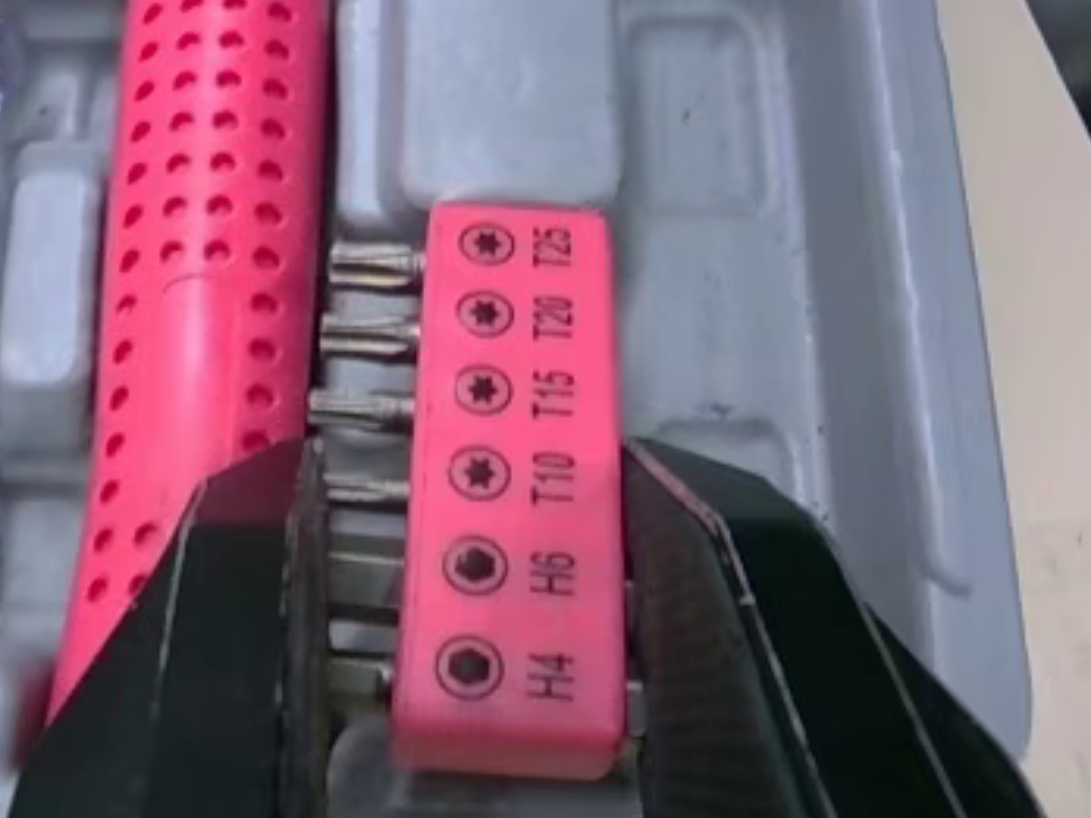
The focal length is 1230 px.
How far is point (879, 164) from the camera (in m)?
0.119
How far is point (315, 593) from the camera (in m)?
0.089
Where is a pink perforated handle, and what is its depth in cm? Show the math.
Position in the image: (211, 202)
Edge pixels: (105, 261), (314, 284)
Apparent size = sqrt((314 - 105)^2 + (284 - 261)^2) = 210 px
Actual size: about 2.1 cm
Distance = focal length * actual size / apparent size = 1230 * 2.1 / 210 = 12.3 cm
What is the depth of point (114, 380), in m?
0.117
